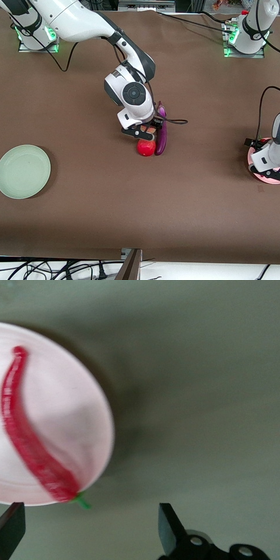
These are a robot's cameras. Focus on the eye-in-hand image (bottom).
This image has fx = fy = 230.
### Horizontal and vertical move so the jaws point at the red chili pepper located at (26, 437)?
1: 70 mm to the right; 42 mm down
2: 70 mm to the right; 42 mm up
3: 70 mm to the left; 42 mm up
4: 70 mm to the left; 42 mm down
3: 70 mm to the left; 42 mm up

